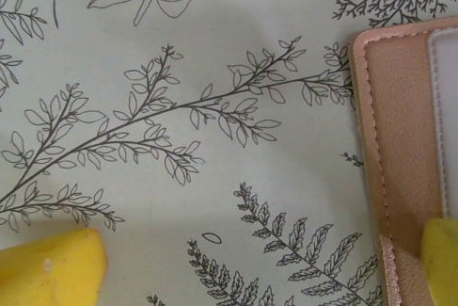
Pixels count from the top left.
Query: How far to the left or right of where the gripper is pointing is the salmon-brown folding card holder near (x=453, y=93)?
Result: 51 millimeters right
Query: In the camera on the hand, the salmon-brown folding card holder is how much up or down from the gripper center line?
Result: 33 millimeters up
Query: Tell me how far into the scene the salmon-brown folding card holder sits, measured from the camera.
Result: approx. 95 millimeters
